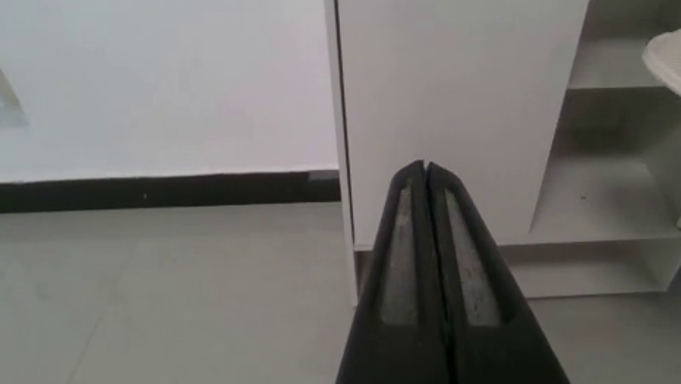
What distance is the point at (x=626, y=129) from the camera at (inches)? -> 30.2 in
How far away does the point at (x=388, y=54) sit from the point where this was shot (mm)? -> 468 mm
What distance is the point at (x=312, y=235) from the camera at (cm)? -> 84.3 cm
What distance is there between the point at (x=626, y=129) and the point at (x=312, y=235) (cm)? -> 56.6 cm
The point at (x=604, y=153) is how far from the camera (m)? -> 0.749 m
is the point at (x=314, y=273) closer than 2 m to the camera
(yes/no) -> Yes
